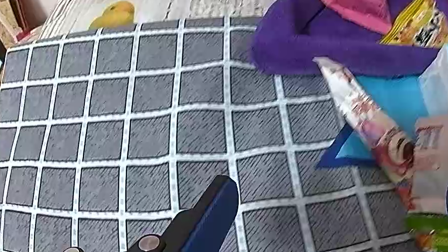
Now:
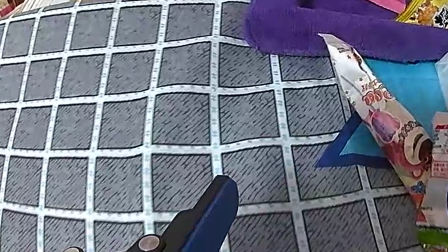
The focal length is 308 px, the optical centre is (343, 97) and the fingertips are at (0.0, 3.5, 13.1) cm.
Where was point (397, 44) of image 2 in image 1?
[383, 62]
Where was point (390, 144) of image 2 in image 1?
[377, 147]
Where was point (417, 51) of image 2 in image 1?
[401, 67]
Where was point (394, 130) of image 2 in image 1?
[380, 135]
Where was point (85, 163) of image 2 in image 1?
[116, 171]
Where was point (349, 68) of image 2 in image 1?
[340, 86]
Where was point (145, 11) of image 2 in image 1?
[162, 39]
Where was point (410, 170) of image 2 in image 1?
[396, 168]
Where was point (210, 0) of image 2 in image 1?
[219, 29]
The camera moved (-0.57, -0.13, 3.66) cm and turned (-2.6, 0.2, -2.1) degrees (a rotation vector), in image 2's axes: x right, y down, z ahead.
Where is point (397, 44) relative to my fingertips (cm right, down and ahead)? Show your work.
In image 1: (383, 62)
Lens distortion: too large to triangulate
Estimated depth ≈ 20.9 cm
Right of the camera ≈ 3.8 cm
Down from the camera ≈ -3.7 cm
From the fingertips = (right, down, depth) - fingertips = (3.8, -3.7, 20.9) - (0.0, 3.5, 13.1) = (3.8, -7.2, 7.8) cm
Would closing now pinch that exact spot? no
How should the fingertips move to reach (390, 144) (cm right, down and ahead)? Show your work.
In image 1: (377, 147)
Lens distortion: small
Without the rotation = (377, 147) rotated by (2.6, -0.2, 2.1) degrees = (374, 134)
Parallax in x = 374 - 390 = -16 px
Pixels from centre = 374 - 343 = 31 px
Depth = (focal length · move right - pixels from centre · move ahead) / parallax = (308 · (-0.57) - 31 · 3.66) / (-16) = (-175.56 - 113.46) / (-16) = -289.02 / (-16) = 18.1 cm
Right of the camera = (x - centre x) · depth / focal length = (390 - 343) · 18.1 / 308 = 2.8 cm
Down from the camera = (y - centre y) · depth / focal length = (144 - 97) · 18.1 / 308 = 2.8 cm
From the fingertips = (right, down, depth) - fingertips = (2.8, 2.8, 18.1) - (0.0, 3.5, 13.1) = (2.8, -0.7, 5.0) cm
Would closing now pinch that exact spot? no
